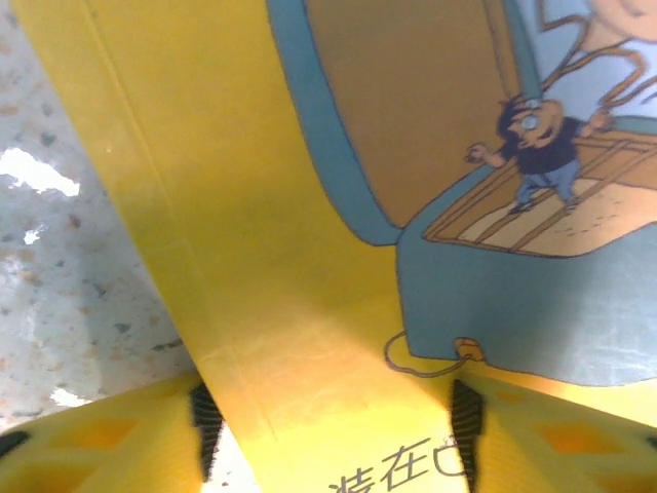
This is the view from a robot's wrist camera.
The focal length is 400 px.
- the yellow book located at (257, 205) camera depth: 0.071 m.
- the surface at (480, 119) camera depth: 0.071 m.
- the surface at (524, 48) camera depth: 0.067 m.
